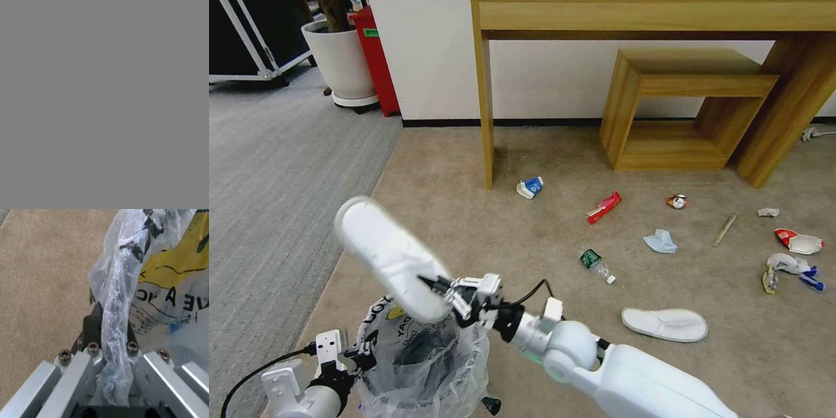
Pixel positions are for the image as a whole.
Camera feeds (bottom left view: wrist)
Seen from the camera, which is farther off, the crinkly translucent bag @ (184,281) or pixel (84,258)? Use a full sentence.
Of the crinkly translucent bag @ (184,281) and pixel (84,258), the one with the larger depth is pixel (84,258).
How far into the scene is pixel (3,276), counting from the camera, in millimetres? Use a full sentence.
Pixel (3,276) lies at roughly 440 millimetres from the camera.
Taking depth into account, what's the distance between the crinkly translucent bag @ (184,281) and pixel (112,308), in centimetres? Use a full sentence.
Going straight from the crinkly translucent bag @ (184,281) to pixel (112,308) covers 12.8 centimetres.
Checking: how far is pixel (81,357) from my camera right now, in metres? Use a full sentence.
From the lens, pixel (81,357) is about 0.085 metres away.
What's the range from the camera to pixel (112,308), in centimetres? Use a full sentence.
In camera coordinates, pixel (112,308) has a depth of 10.2 centimetres.
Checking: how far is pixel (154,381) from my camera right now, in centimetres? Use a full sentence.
The distance from the camera to pixel (154,381) is 8.1 centimetres.
